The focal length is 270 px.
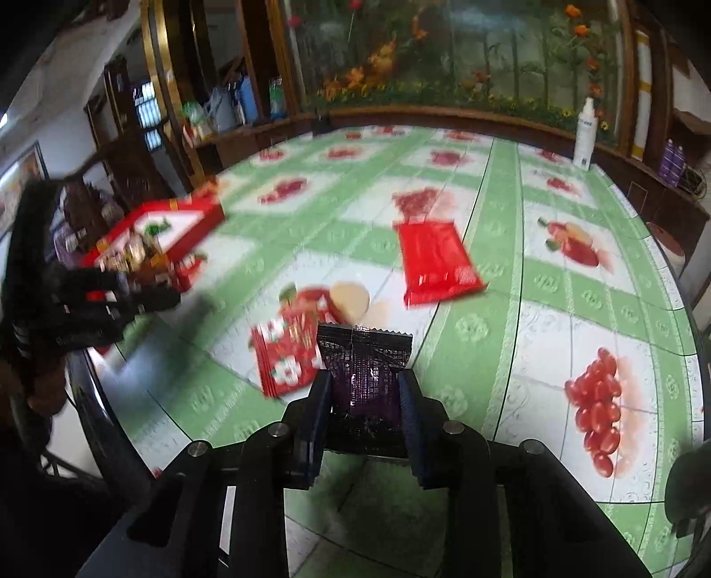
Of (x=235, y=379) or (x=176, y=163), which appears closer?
(x=235, y=379)

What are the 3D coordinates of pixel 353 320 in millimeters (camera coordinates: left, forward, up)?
(7, 194, -10)

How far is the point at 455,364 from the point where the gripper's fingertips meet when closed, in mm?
64

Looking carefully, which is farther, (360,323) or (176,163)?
(176,163)

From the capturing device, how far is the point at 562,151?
85.1cm

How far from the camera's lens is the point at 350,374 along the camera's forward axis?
11.5cm

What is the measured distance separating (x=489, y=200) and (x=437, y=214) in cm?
8.4

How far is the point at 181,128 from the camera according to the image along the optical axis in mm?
1447

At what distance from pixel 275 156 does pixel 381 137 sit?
0.837 feet

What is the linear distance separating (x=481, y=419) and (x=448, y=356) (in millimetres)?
46

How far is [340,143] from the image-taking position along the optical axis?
55.1 centimetres

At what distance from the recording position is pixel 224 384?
0.17 meters

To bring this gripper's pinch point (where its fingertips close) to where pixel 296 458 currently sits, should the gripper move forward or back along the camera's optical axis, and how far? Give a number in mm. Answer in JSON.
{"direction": "back", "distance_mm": 64}

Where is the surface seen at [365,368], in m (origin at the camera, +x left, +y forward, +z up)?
(-0.001, 0.116, -0.027)

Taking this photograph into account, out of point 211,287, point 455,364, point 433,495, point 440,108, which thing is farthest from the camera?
point 440,108

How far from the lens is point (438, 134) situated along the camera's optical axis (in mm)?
540

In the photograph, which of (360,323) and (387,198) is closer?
(360,323)

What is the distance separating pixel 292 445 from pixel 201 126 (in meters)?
2.23

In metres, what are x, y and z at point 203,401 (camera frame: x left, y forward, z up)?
(0.111, 0.160, -0.066)

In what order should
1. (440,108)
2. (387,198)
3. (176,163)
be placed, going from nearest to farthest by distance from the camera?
(387,198), (176,163), (440,108)

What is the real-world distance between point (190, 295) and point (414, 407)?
0.25 meters

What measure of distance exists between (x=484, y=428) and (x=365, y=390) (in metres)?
0.08

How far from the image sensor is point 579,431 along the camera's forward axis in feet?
0.37

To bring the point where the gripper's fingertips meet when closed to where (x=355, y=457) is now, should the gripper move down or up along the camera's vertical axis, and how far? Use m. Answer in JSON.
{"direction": "down", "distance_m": 0.044}

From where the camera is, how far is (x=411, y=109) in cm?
104.9

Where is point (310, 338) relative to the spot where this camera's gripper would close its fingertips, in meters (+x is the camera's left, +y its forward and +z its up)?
(0.034, 0.040, 0.016)

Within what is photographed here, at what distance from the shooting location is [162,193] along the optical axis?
2797 millimetres
